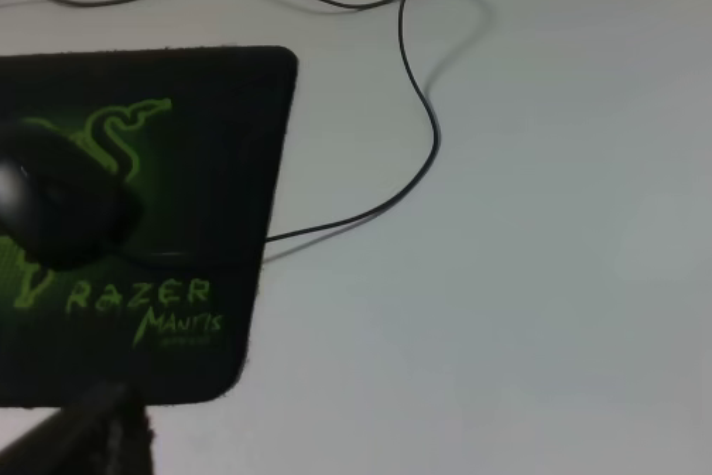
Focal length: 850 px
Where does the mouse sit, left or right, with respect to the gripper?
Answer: left
